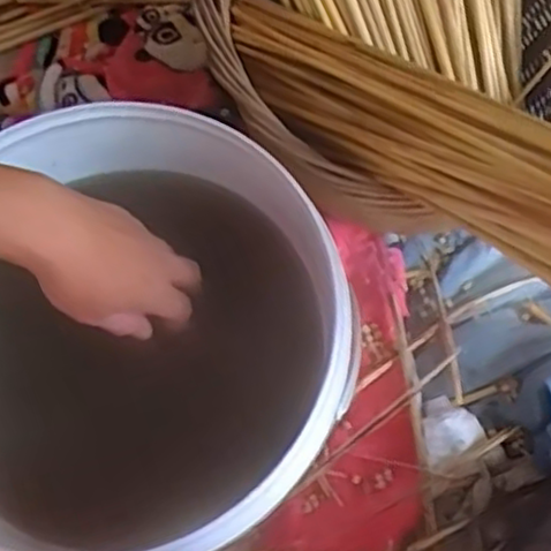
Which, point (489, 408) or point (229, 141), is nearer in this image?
point (229, 141)

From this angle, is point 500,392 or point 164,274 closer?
point 164,274

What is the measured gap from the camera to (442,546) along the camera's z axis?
71.4 cm

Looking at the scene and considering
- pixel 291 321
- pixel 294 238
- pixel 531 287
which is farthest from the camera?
pixel 531 287

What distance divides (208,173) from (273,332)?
191 millimetres

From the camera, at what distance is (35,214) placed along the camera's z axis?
449 millimetres

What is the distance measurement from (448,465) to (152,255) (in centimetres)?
38.7

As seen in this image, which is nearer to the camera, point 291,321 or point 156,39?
point 291,321

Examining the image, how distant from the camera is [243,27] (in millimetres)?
728

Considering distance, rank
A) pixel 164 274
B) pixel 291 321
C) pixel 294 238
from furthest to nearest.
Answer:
pixel 291 321 > pixel 294 238 > pixel 164 274

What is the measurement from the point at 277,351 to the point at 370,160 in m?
0.216

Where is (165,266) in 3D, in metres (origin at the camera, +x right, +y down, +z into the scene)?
(-0.072, -0.006, 0.533)

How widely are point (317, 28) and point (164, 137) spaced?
0.210 m

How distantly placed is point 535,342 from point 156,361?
366 millimetres

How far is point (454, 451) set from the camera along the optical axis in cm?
75.6

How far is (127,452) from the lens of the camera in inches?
30.35

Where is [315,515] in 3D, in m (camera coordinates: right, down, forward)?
(0.038, 0.220, 0.739)

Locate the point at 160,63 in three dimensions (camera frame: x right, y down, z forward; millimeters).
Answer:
(-128, -239, 894)

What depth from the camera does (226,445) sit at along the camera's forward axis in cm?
76.7

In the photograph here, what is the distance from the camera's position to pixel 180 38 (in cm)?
89.9

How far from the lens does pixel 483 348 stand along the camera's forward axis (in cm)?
78.5

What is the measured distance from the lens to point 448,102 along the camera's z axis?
59.9 centimetres

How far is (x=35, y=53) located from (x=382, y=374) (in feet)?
1.798
